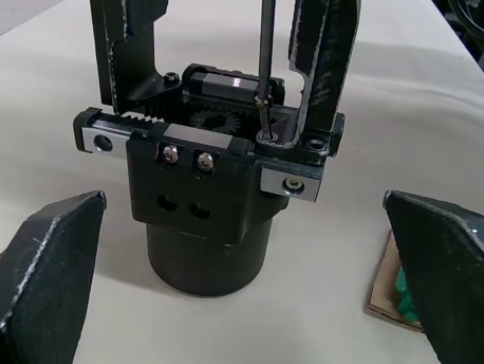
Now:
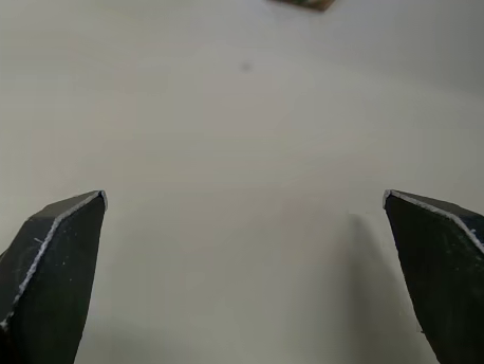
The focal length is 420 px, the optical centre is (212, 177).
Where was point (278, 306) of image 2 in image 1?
out of view
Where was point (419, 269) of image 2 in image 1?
on the gripper
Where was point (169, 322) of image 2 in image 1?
out of view
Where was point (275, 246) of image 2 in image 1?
out of view
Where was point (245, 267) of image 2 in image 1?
out of view
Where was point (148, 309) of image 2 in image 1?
out of view
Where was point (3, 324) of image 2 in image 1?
on the gripper
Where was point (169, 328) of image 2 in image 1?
out of view
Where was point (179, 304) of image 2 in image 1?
out of view
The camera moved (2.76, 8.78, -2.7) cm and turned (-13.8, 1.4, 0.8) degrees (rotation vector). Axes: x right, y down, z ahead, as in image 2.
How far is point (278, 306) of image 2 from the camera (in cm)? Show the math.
Same point in image 1: out of view, so can't triangulate
Estimated depth ≈ 10.2 cm
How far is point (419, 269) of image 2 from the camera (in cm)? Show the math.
Same point in image 1: it moves with the camera, so can't triangulate
Estimated depth ≈ 8.5 cm
